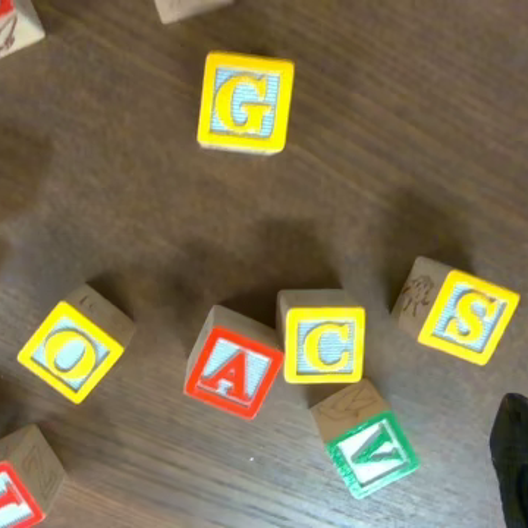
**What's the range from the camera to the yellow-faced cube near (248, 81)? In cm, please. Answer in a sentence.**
By my estimate, the yellow-faced cube near (248, 81) is 16 cm from the camera.

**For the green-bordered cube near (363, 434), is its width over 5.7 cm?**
no

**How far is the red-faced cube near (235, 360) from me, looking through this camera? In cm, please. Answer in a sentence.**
The camera is separated from the red-faced cube near (235, 360) by 18 cm.

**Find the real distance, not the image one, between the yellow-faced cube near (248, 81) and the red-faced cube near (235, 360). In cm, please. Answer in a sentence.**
The Euclidean distance from the yellow-faced cube near (248, 81) to the red-faced cube near (235, 360) measures 10 cm.

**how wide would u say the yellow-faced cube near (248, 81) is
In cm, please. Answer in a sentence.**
The width across the yellow-faced cube near (248, 81) works out to 3 cm.

